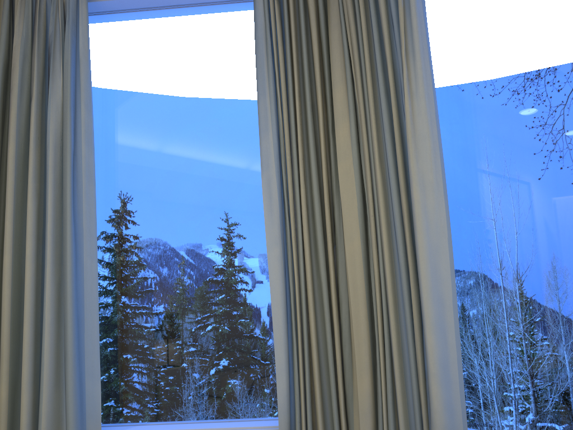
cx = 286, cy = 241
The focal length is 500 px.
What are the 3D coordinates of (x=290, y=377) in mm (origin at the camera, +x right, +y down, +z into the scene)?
(11, 412, 1503)

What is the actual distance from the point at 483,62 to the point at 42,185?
4.49 ft

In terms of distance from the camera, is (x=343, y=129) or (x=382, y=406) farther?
(x=343, y=129)

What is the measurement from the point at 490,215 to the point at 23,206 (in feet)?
4.61

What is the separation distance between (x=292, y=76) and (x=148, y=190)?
618mm

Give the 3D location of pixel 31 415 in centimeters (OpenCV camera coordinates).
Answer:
(-75, 51, 147)

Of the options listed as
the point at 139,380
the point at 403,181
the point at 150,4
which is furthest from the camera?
the point at 150,4

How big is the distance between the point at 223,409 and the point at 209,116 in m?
0.98

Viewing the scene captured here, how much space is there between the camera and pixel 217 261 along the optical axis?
5.43 ft

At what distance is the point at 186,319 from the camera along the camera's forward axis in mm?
1636

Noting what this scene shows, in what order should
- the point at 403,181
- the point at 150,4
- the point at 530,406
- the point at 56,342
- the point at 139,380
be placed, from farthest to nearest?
the point at 150,4 > the point at 139,380 > the point at 56,342 > the point at 403,181 > the point at 530,406

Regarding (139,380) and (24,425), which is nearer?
(24,425)

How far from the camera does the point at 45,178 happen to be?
63.2 inches

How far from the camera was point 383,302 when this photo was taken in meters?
1.38

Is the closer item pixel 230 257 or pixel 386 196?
pixel 386 196

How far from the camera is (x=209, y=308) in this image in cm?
164

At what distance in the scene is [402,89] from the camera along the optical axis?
1.38 meters

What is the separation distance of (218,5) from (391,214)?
101 cm

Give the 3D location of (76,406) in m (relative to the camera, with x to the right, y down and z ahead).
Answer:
(-0.62, 0.49, 1.47)

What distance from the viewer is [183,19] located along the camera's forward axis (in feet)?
5.83

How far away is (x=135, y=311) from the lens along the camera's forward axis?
165 cm

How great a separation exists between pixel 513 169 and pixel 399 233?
33cm

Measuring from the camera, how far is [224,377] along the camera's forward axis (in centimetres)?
160
